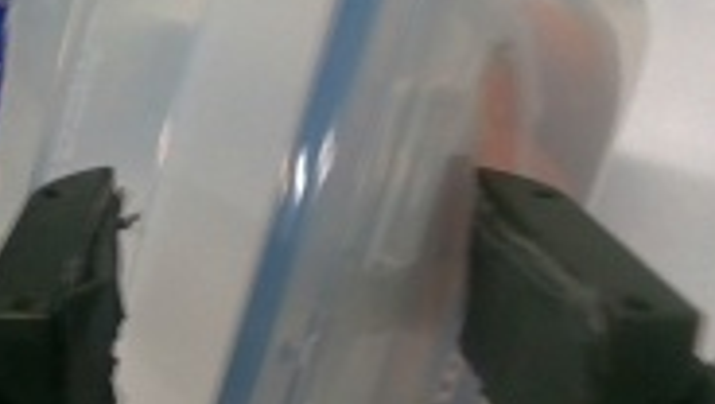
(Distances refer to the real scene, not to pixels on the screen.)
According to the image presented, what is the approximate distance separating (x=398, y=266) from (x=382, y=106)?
0.019 metres

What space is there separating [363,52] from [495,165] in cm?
3.0

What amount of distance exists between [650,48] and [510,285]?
0.101 m

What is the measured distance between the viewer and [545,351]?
80 mm

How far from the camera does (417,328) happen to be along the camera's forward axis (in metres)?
0.098

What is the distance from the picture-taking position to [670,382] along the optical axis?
7.4 cm

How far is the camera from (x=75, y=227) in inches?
3.22

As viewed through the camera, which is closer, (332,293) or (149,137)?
(332,293)

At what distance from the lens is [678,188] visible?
0.517 feet

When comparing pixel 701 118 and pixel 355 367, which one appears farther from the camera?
pixel 701 118

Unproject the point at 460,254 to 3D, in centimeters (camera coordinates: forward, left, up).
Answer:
(10.0, -1.1, -0.6)

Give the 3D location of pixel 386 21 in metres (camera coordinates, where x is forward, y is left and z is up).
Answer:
(0.078, -0.002, 0.016)

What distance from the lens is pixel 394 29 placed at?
7.9 cm

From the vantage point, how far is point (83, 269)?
75 mm

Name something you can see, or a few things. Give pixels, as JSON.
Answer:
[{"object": "box", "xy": [312, 114]}]

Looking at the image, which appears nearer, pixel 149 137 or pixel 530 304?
pixel 530 304

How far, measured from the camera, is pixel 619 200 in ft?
0.531
